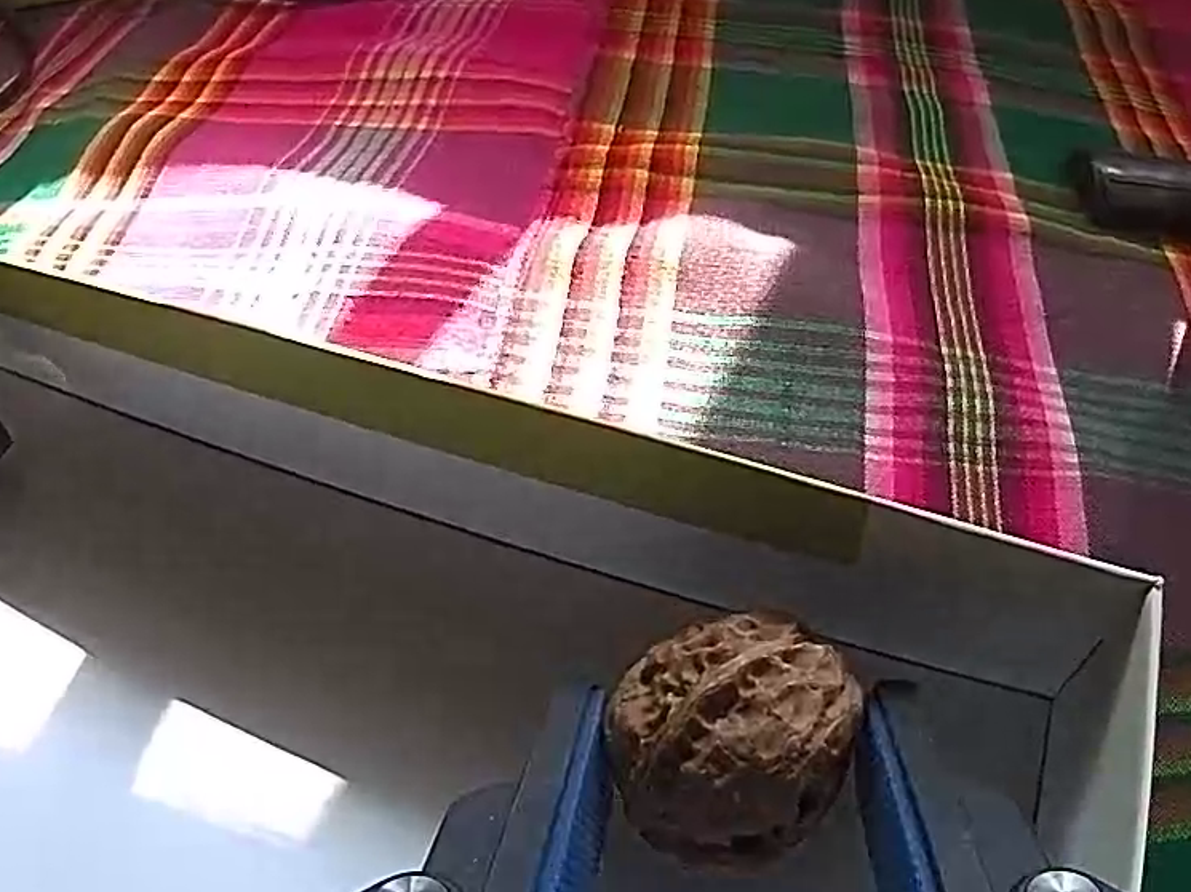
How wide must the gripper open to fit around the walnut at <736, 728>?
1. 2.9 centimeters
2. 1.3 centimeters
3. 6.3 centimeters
1. 2.9 centimeters
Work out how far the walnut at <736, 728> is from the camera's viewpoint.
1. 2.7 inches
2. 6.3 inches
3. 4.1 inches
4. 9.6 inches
3. 4.1 inches
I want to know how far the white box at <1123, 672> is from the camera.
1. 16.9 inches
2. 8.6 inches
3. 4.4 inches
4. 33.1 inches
3. 4.4 inches
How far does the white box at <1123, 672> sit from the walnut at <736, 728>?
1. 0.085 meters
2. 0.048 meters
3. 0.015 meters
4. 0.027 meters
2. 0.048 meters
